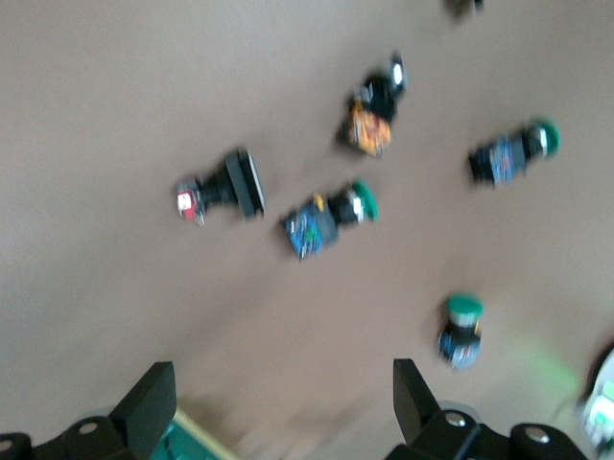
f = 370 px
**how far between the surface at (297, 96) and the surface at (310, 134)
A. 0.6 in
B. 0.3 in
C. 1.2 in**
C

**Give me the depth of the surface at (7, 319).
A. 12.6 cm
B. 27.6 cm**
B

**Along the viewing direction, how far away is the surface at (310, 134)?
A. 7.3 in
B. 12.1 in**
B

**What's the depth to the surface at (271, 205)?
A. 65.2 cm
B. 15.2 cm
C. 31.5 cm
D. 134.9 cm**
C

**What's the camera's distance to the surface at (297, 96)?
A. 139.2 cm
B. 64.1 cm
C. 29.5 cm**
C

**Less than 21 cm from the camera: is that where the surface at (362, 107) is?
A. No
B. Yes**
A

